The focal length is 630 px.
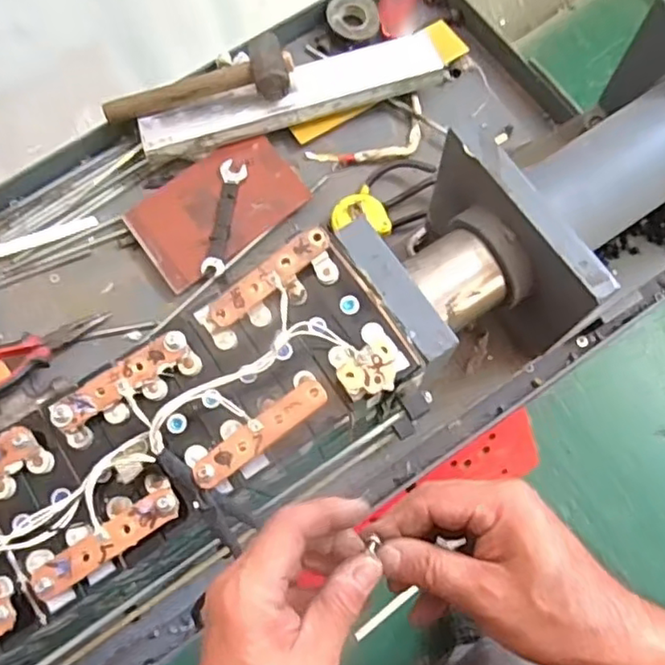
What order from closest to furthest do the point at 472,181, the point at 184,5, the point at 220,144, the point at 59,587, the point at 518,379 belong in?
1. the point at 59,587
2. the point at 472,181
3. the point at 518,379
4. the point at 220,144
5. the point at 184,5

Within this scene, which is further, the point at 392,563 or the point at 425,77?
the point at 425,77

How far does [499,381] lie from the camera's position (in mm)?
665

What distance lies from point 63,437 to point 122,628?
10.37 inches

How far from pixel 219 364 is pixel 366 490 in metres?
0.33

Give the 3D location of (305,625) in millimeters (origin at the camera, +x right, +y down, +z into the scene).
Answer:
(-14, 148, 316)

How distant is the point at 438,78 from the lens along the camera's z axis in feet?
2.80

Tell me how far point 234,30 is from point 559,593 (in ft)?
4.72

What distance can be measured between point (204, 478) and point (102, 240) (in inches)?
20.19

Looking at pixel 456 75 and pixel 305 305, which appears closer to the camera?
pixel 305 305

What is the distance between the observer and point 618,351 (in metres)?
1.51

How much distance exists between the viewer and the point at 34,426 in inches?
17.95

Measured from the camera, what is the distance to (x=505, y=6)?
5.604ft

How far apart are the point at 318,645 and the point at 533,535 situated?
120 millimetres

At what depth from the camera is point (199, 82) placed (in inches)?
32.66

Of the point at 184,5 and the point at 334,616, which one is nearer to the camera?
the point at 334,616

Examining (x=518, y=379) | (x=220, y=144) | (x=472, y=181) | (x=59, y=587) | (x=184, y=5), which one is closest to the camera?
(x=59, y=587)

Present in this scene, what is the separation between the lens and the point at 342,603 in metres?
0.33

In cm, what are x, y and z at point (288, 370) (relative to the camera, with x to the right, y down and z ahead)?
(-3.3, 2.8, 46.9)

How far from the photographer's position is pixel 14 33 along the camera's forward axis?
1187 mm

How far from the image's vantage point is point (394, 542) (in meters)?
0.34

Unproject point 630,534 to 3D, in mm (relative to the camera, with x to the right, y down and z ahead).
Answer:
(642, 434, 1344)

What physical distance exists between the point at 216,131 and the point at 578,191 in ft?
1.57
